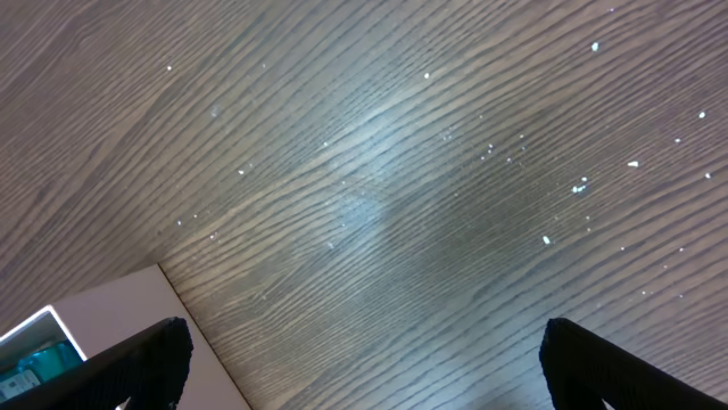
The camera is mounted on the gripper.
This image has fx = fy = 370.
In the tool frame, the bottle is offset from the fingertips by 28.4 cm to the left, 19.8 cm down and 16.8 cm forward.
